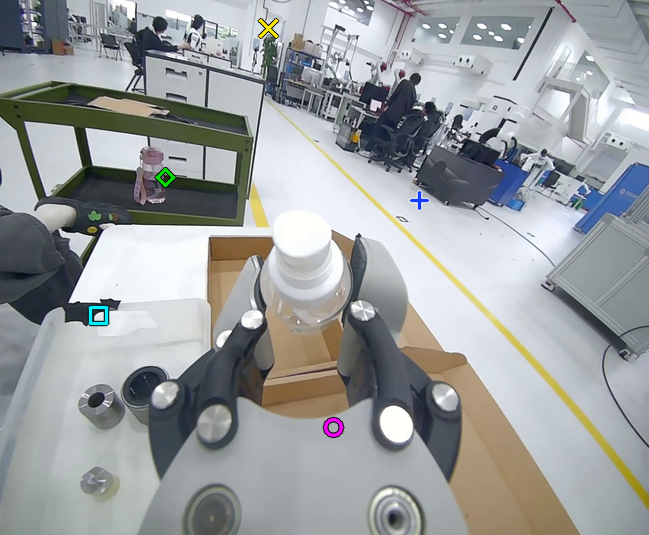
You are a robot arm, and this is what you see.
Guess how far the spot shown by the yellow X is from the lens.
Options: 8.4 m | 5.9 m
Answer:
5.9 m
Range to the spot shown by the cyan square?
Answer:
0.3 m.
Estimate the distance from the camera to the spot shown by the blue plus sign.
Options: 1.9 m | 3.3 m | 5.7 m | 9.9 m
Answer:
3.3 m
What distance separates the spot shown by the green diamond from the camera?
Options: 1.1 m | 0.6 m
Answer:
1.1 m
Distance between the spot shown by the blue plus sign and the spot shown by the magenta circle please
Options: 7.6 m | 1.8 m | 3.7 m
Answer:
3.7 m
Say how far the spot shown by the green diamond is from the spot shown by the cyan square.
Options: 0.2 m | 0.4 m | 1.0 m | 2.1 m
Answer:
1.0 m
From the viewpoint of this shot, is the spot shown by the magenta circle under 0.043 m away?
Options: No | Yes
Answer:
No
